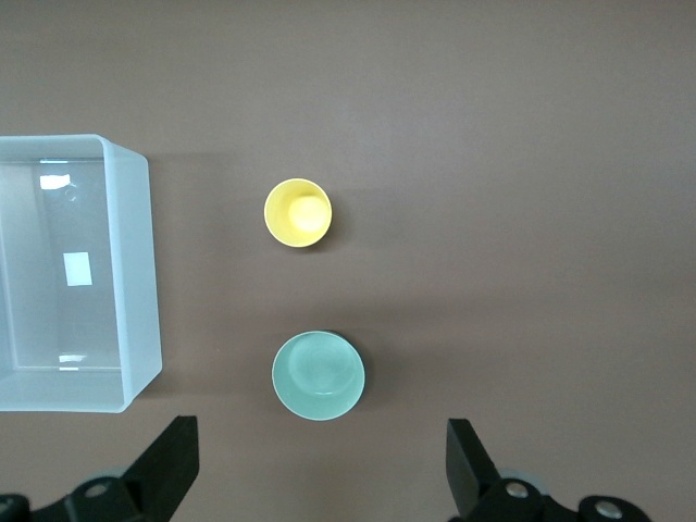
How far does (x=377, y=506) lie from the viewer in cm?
62.3

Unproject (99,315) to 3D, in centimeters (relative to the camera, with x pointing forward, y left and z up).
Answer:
(58.9, 35.5, -7.1)

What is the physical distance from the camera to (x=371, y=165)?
1.780 feet

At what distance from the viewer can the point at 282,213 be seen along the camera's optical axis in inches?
21.40

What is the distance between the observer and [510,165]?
0.534 meters

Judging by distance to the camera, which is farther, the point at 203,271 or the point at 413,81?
the point at 203,271

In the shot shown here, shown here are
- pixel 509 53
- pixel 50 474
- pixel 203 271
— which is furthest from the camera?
pixel 50 474

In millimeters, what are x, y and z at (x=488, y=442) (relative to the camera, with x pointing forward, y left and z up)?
(597, -196, -251)

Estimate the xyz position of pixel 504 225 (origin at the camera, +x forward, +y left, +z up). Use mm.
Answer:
(546, -198, 52)

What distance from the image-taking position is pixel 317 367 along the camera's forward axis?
1.939 feet

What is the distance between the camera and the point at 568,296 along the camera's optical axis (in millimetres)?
558

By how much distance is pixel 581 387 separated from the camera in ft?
1.896

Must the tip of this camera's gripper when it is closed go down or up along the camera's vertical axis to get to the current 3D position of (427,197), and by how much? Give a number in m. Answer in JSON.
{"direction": "up", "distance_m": 0.151}

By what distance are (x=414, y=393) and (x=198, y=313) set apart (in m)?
0.322

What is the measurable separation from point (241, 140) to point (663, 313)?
60.2cm

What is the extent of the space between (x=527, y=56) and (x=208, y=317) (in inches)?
21.05

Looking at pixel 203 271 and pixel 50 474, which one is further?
pixel 50 474

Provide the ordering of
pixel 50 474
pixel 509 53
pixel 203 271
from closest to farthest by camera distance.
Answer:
pixel 509 53 < pixel 203 271 < pixel 50 474

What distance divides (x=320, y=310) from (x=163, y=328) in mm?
225

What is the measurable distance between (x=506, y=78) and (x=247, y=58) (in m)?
0.324

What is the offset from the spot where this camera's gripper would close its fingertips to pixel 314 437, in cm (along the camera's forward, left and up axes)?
(44.6, 4.3, -18.8)

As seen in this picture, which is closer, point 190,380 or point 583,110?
point 583,110

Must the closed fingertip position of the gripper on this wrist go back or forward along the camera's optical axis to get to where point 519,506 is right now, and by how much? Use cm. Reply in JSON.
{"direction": "back", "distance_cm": 6.7}

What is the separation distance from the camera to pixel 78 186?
1.839 feet

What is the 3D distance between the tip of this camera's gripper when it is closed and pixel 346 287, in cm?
40.8

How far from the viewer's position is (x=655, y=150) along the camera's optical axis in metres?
0.523

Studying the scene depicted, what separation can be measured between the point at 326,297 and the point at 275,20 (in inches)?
14.06
